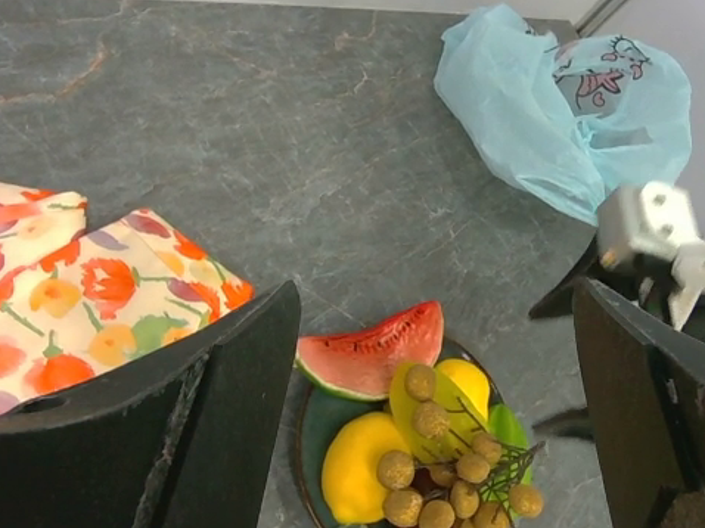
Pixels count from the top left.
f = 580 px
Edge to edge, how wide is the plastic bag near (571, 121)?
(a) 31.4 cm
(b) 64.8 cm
(a)
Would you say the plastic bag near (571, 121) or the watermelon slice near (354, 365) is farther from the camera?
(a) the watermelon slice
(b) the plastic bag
(b)
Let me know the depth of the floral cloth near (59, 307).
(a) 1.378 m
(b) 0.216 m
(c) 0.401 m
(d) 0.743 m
(c)
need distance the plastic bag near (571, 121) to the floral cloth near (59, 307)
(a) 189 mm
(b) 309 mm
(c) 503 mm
(c)
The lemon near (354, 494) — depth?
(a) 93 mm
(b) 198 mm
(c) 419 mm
(c)
